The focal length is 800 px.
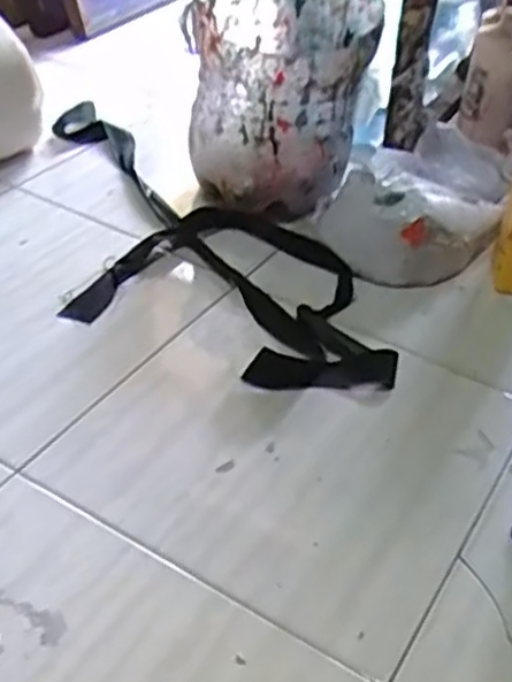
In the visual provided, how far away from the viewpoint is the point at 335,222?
1012 mm

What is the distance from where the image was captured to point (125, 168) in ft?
3.81

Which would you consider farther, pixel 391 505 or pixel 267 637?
pixel 391 505

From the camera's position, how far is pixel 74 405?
0.82 metres

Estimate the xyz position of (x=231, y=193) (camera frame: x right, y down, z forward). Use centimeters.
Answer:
(-3.2, -19.6, 107.8)

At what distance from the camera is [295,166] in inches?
40.51

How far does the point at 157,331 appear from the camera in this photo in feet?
3.00

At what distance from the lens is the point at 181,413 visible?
32.31 inches

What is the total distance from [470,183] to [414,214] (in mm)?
183

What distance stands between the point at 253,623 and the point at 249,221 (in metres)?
0.56

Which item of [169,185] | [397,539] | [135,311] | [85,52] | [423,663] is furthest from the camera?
[169,185]

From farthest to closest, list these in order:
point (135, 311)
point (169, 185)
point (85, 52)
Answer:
1. point (169, 185)
2. point (85, 52)
3. point (135, 311)

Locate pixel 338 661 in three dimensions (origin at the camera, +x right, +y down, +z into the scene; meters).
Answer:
(0.066, 0.256, 0.630)

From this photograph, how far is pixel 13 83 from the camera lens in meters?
1.08

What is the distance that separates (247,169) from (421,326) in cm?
30.3

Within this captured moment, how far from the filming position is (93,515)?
2.367 ft

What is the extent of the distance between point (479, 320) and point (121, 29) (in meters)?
1.01

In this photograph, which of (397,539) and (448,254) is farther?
(448,254)

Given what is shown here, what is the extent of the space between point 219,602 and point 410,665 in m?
0.16

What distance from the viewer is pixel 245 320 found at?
92.8 cm

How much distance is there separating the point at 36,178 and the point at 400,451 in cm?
66.6

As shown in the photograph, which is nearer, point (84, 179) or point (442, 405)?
point (442, 405)

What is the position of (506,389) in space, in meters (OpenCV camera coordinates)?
(0.276, 0.053, 0.881)
